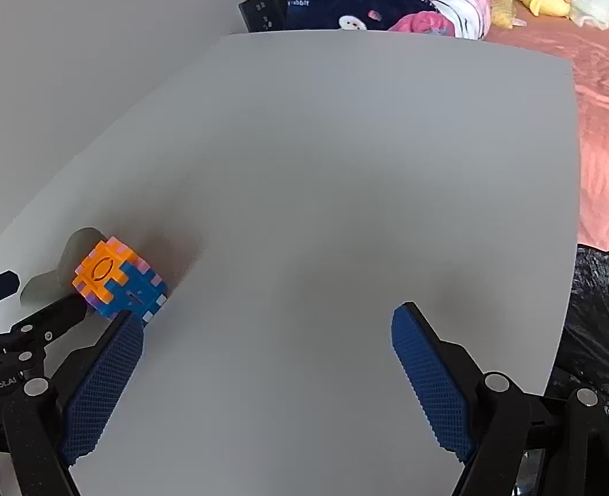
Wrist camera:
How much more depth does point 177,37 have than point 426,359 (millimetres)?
332
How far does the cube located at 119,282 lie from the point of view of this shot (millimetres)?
173
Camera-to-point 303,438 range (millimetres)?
143
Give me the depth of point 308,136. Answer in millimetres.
269
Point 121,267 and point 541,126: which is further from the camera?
point 541,126
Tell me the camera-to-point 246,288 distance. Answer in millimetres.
198
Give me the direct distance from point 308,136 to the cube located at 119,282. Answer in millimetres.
177
